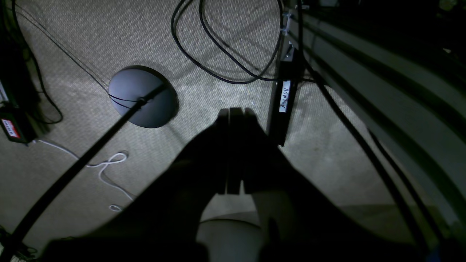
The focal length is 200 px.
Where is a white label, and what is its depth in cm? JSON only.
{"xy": [284, 105], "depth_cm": 68.8}
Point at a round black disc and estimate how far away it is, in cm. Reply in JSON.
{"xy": [143, 96], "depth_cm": 72.4}
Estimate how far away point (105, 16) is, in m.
0.596
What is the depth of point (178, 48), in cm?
62.9
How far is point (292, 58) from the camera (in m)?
0.591
